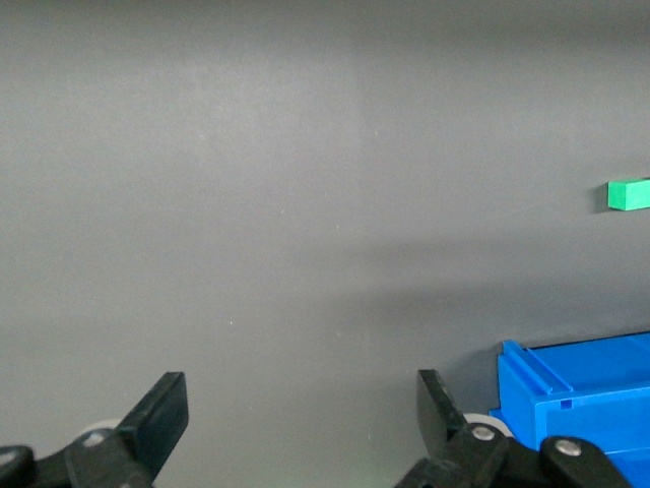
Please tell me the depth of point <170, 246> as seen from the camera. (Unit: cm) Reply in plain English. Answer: About 55.7 centimeters from the camera.
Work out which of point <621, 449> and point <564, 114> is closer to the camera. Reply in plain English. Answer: Point <564, 114>, I think.
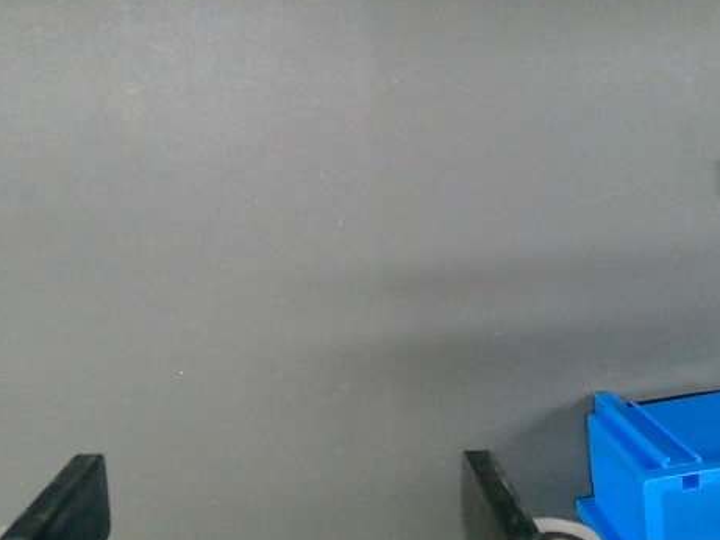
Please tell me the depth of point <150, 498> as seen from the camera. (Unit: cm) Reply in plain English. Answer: About 61.4 centimeters from the camera.
